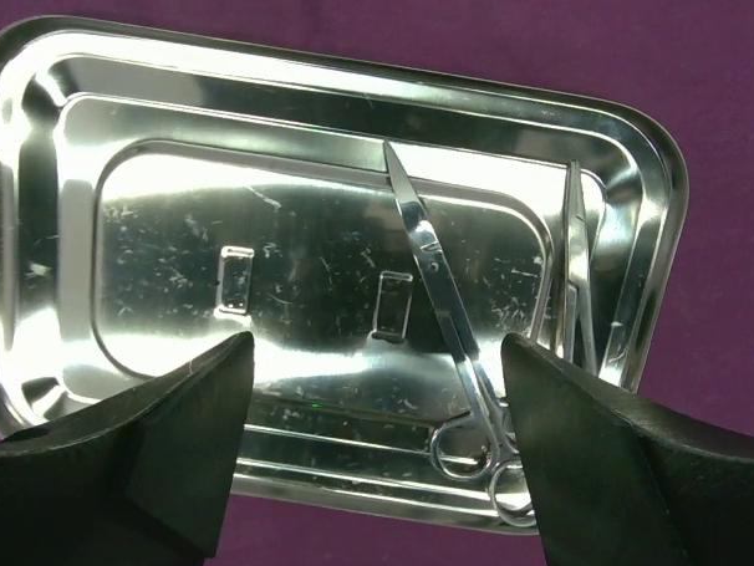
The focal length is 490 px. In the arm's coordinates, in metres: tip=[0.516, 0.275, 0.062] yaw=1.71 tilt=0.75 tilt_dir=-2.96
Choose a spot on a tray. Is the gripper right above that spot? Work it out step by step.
Tray: pixel (161, 229)
Where the gripper would land: (382, 322)
Offset right in the image ~ -0.080 m
Offset up in the image ~ 0.035 m
Image right, in the arm's axes = (cos(yaw), sin(yaw)) = (cos(1.71), sin(1.71)) = (-0.139, 0.990)
Image up, in the arm's axes = (-sin(yaw), cos(yaw)) = (-0.990, -0.139)
Move = offset right * image right + offset up * image up = -0.080 * (-0.139, 0.990) + 0.035 * (-0.990, -0.139) = (-0.024, -0.084) m
Target = tip + move = (0.516, 0.275) + (-0.024, -0.084) = (0.492, 0.191) m
Length of the move = sqrt((-0.024)**2 + (-0.084)**2) = 0.087 m
Lined up (within 0.02 m)? 0.087 >= 0.02, so no
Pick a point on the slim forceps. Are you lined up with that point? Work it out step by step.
Slim forceps: pixel (581, 273)
Where the gripper would land: (382, 322)
Offset right in the image ~ 0.071 m
Offset up in the image ~ 0.019 m
Image right, in the arm's axes = (cos(yaw), sin(yaw)) = (cos(1.71), sin(1.71)) = (-0.139, 0.990)
Image up, in the arm's axes = (-sin(yaw), cos(yaw)) = (-0.990, -0.139)
Move = offset right * image right + offset up * image up = 0.071 * (-0.139, 0.990) + 0.019 * (-0.990, -0.139) = (-0.029, 0.068) m
Target = tip + move = (0.516, 0.275) + (-0.029, 0.068) = (0.487, 0.343) m
Length of the move = sqrt((-0.029)**2 + 0.068**2) = 0.074 m
Lined up (within 0.02 m)? 0.074 >= 0.02, so no
